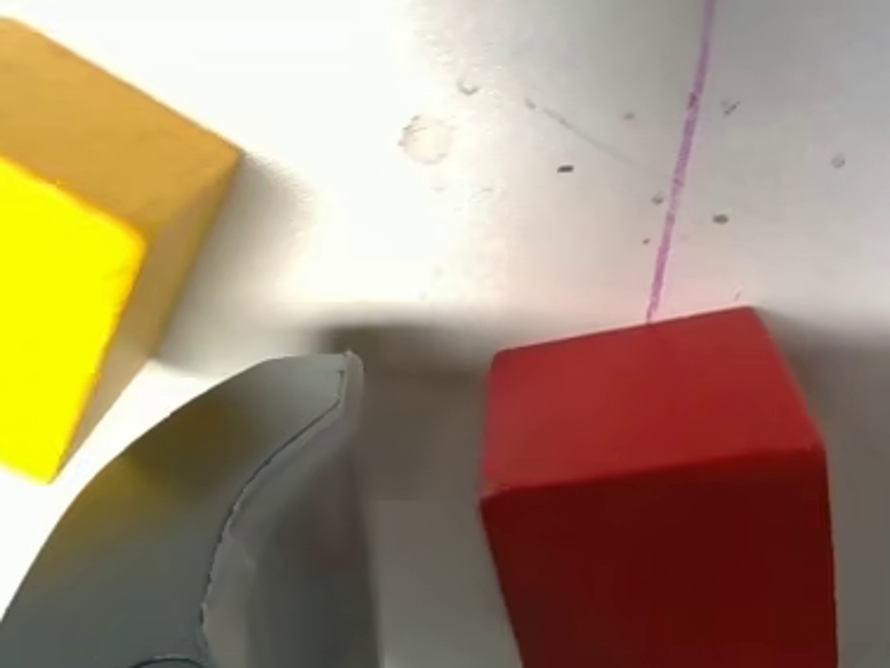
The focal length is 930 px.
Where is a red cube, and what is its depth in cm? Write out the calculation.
Pixel: (655, 506)
Edges: (485, 525), (826, 499)
Span in pixels = sqrt((826 - 485)**2 + (525 - 499)**2) = 342 px
Actual span ~ 3.8 cm
Distance from the camera = focal length * actual span / span in pixels = 930 * 3.8 / 342 = 10.3 cm
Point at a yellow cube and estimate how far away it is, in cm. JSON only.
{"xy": [5, 211], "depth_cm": 10.3}
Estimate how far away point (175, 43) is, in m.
0.130
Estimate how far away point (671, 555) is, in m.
0.107
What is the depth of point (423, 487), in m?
0.162
